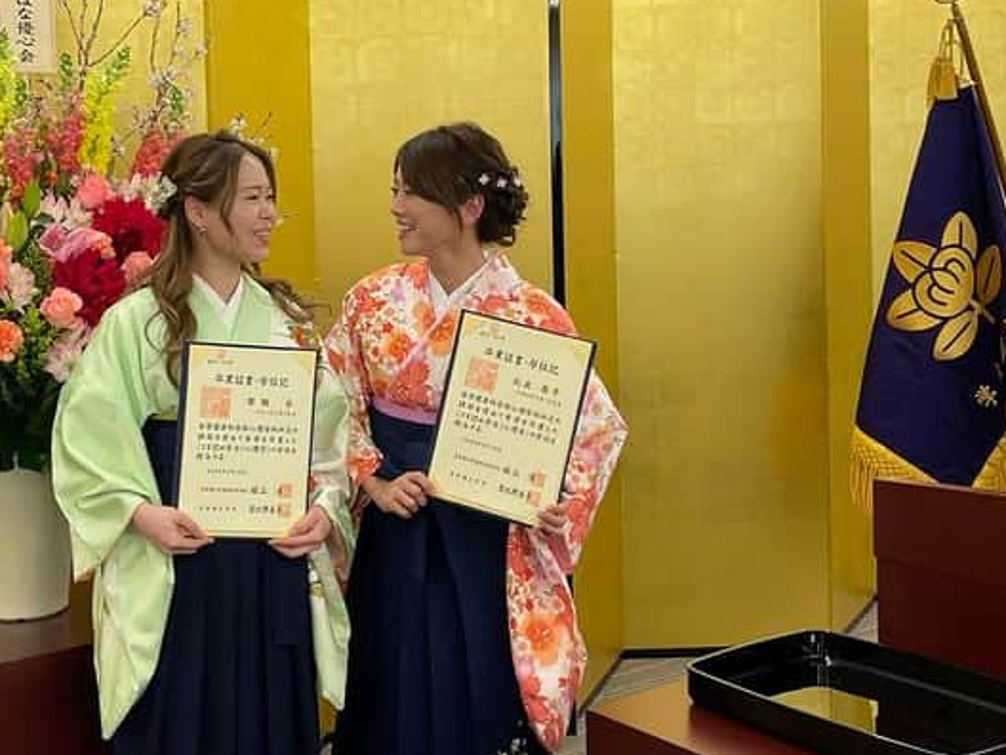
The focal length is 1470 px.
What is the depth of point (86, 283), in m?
2.301
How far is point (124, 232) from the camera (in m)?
2.363
